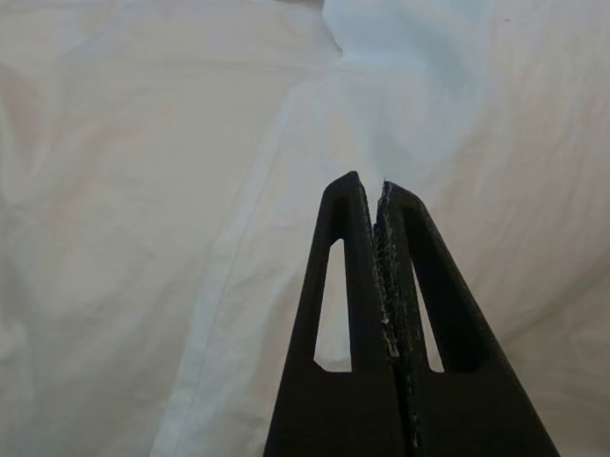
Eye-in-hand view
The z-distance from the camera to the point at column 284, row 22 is 42.1 cm.
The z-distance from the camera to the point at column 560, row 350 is 35.8 cm.
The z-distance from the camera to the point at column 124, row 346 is 29.3 cm.
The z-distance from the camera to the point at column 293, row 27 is 41.7 cm.
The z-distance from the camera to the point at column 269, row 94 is 34.1 cm.
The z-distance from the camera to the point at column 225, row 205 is 29.6 cm.
